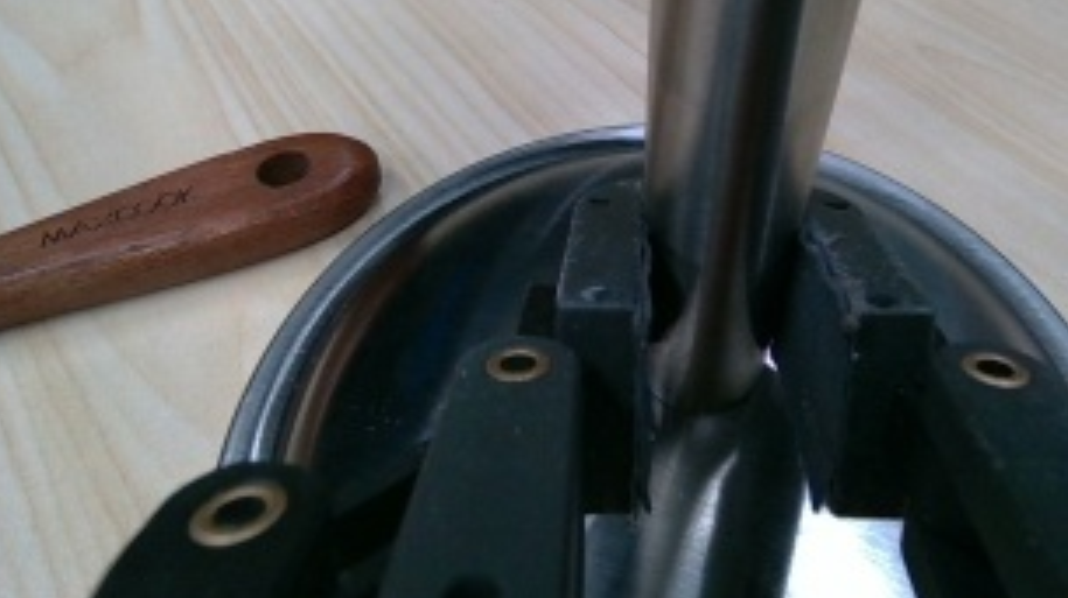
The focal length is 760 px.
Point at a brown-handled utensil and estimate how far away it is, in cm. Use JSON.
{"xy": [246, 204], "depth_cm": 14.3}
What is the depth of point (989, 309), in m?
0.13
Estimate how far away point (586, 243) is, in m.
0.08
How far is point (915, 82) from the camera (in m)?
0.20
